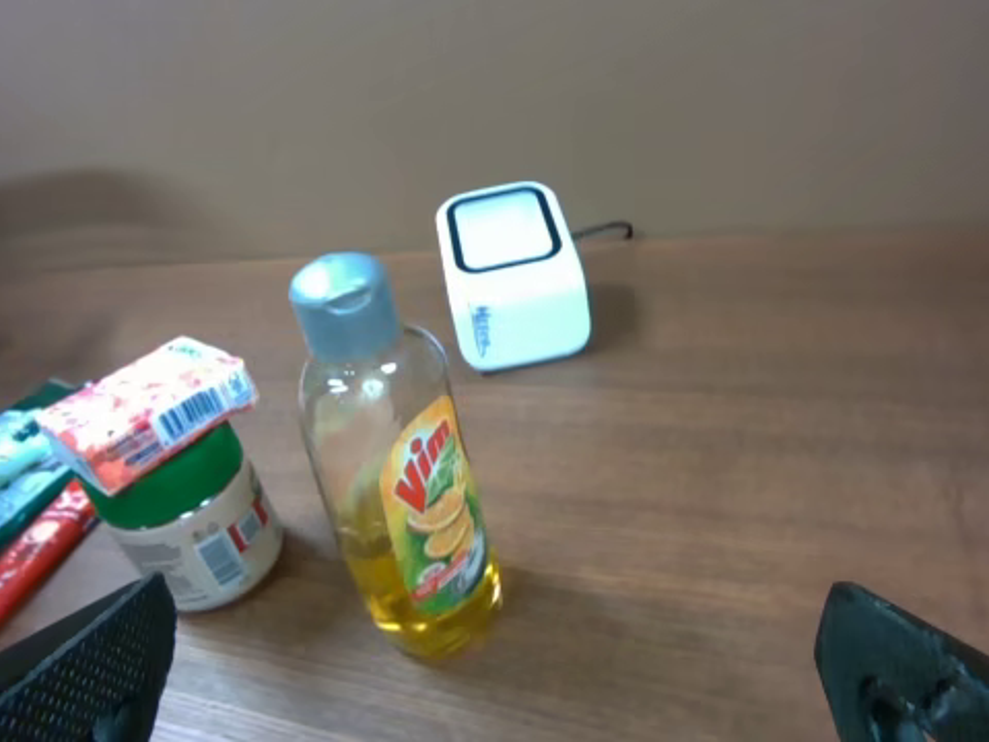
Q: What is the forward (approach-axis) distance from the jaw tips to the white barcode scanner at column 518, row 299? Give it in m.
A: 0.338
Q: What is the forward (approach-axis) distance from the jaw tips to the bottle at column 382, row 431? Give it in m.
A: 0.118
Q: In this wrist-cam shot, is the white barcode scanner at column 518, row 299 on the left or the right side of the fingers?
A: right
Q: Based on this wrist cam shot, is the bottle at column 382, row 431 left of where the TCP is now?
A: yes
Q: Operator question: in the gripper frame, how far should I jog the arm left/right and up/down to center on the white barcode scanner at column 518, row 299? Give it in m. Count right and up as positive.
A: 0.012, -0.067
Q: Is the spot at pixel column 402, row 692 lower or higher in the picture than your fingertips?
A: lower
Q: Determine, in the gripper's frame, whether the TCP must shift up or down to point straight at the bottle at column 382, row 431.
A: down
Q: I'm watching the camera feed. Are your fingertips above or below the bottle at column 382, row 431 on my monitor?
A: below
